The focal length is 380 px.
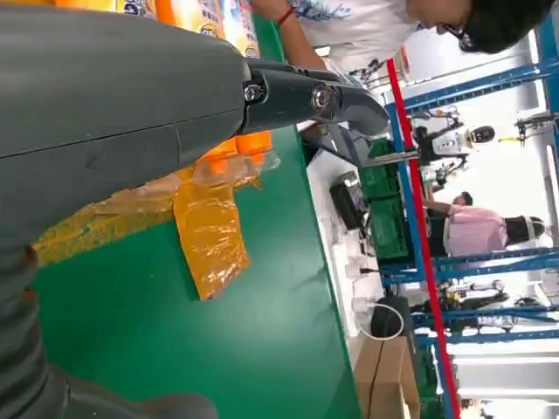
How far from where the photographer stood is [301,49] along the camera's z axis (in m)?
0.84

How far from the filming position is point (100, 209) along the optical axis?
1.130 ft

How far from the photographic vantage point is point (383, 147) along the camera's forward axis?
2556 mm

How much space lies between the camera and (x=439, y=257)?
2.57 meters

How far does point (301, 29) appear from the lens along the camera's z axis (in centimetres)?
83.6

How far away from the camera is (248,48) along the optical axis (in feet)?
1.63
